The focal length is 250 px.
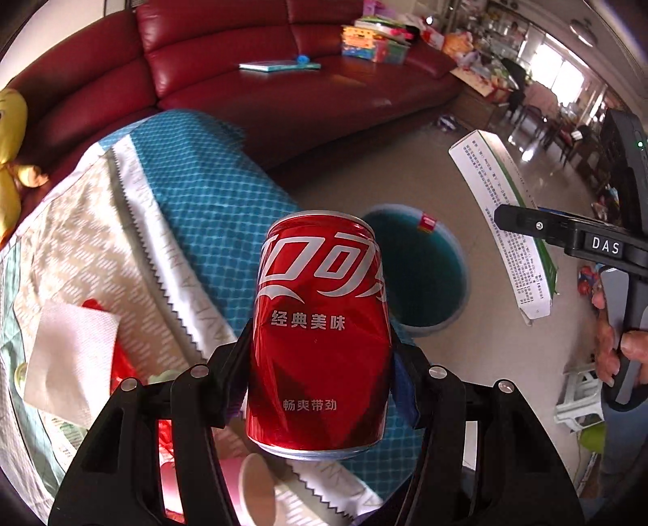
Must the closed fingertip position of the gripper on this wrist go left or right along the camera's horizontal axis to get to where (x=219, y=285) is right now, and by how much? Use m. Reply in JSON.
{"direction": "left", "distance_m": 0.101}

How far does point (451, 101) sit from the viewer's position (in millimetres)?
1261

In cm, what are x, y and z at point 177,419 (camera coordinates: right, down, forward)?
(-3.7, 4.2, 4.9)

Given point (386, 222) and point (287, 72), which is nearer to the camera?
point (386, 222)

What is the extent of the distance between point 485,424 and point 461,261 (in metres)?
0.389

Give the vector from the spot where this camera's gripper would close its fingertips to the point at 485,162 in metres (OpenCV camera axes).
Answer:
(0.121, -0.107, 0.007)

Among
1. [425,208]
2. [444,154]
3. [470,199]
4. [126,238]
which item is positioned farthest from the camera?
[444,154]

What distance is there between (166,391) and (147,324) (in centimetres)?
19.9

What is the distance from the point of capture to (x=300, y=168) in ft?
2.441

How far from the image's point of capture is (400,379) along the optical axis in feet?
0.259

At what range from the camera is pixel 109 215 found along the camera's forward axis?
26.4cm

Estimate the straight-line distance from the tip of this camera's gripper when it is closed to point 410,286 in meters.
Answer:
0.469

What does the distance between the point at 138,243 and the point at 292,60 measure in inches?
45.90

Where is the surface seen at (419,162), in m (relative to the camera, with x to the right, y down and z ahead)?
(0.580, -0.564, 1.230)

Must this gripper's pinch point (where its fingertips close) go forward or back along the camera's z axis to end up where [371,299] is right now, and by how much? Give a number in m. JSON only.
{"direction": "back", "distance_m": 0.038}

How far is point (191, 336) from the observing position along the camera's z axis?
21.3 cm

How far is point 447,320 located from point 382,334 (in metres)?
0.292

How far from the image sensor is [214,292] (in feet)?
0.794

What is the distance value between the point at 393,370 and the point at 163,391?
3.33 inches

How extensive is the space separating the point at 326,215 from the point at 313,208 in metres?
0.874

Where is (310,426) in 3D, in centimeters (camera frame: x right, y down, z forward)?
(-0.2, 5.4, 6.9)

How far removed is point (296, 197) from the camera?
3.192 ft

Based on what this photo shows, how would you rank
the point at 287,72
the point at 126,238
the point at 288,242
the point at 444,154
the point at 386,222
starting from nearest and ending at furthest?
the point at 288,242 < the point at 126,238 < the point at 386,222 < the point at 287,72 < the point at 444,154

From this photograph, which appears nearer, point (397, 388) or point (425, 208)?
point (397, 388)

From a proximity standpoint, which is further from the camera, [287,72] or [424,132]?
[424,132]

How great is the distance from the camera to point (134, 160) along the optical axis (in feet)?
1.033

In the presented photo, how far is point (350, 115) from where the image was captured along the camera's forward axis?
70.3 cm
